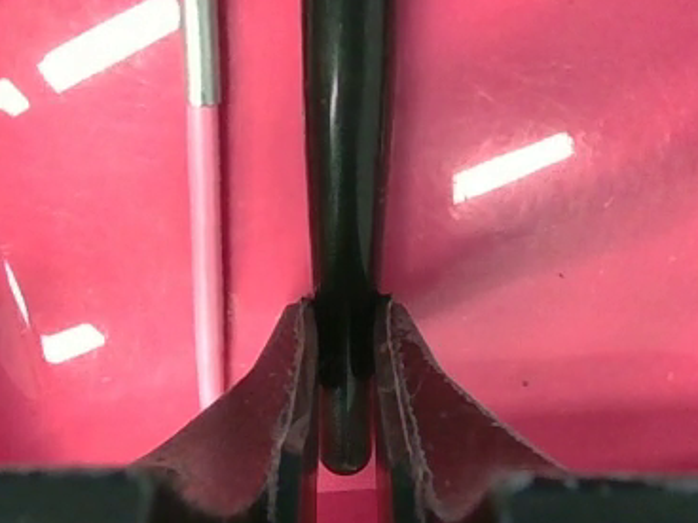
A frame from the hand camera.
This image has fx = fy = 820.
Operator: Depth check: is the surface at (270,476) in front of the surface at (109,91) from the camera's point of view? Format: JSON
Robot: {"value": true}
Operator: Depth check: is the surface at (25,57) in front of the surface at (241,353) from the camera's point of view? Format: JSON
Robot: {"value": true}
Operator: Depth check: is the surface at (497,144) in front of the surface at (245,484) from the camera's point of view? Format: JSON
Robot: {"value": false}
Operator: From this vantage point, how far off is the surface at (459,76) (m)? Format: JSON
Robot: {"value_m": 0.131}
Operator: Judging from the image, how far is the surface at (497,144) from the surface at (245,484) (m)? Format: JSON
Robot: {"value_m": 0.083}
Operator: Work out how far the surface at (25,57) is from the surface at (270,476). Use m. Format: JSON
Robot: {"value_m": 0.085}
